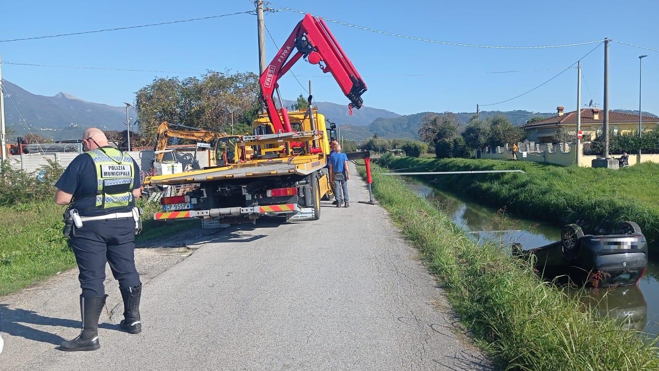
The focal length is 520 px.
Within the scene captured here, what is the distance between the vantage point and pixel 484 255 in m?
7.30

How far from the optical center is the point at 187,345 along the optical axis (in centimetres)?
436

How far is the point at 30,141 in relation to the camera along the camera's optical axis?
38.2 m

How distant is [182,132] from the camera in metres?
16.4

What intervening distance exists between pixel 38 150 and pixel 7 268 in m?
22.8

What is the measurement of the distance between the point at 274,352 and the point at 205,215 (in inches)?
199

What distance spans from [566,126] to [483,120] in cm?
959

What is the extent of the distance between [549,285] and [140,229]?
5.35m

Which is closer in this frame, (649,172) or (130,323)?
(130,323)

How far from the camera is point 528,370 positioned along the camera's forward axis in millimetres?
3657

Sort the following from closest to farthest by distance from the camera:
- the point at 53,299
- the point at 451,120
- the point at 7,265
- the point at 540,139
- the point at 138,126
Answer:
the point at 53,299 < the point at 7,265 < the point at 138,126 < the point at 540,139 < the point at 451,120

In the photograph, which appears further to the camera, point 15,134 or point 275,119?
point 15,134

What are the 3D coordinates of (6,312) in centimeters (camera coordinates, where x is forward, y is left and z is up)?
(533, 334, -131)

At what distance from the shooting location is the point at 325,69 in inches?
516

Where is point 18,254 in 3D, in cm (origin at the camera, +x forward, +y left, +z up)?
(855, 515, -113)

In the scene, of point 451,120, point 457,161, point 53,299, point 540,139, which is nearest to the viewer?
point 53,299

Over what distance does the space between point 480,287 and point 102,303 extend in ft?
12.7

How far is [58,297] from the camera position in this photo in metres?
5.95

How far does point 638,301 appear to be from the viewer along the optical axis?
8.55 m

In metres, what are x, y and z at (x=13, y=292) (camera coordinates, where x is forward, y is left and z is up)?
(6.18, 3.79, -1.29)

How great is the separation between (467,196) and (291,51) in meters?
16.8

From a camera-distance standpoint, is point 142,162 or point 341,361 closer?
point 341,361

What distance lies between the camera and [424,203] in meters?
15.7
